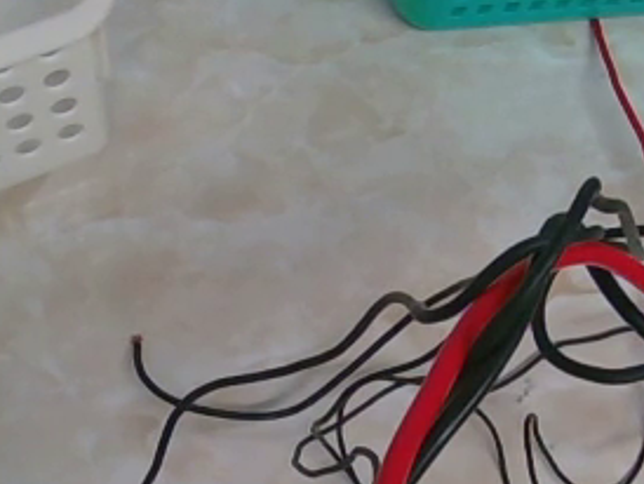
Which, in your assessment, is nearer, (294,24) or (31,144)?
(31,144)

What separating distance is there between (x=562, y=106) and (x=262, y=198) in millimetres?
126

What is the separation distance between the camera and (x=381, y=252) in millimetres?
335

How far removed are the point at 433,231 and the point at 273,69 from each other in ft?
0.295

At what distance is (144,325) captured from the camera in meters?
0.314

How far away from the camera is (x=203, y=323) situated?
31.6 cm

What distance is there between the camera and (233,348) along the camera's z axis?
31.2 cm

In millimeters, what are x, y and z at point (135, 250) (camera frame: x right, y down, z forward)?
(-65, 3, 327)

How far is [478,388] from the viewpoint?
0.103 m

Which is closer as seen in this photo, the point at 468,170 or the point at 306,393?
the point at 306,393

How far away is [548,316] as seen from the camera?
0.329 meters

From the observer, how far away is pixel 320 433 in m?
0.301

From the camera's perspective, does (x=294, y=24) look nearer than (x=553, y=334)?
No

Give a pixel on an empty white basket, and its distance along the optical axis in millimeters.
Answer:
(43, 66), 283 millimeters

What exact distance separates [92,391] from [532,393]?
0.487 feet

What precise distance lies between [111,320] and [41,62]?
0.086 metres

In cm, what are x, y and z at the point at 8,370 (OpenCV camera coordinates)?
(-10.3, 4.2, 30.2)

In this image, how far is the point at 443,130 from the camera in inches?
14.25
